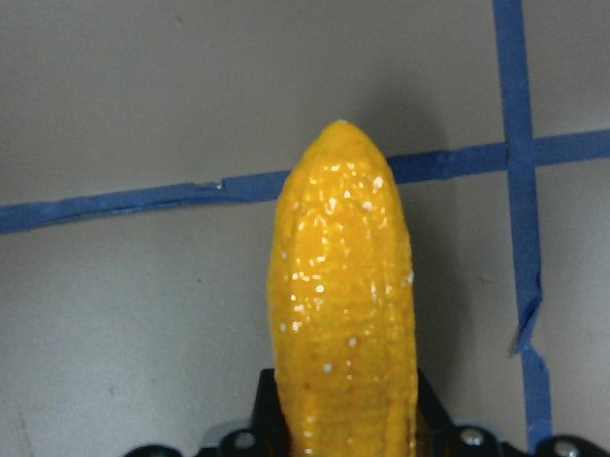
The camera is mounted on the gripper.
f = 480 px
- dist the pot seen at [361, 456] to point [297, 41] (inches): pot not visible
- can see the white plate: N
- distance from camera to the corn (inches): 5.0
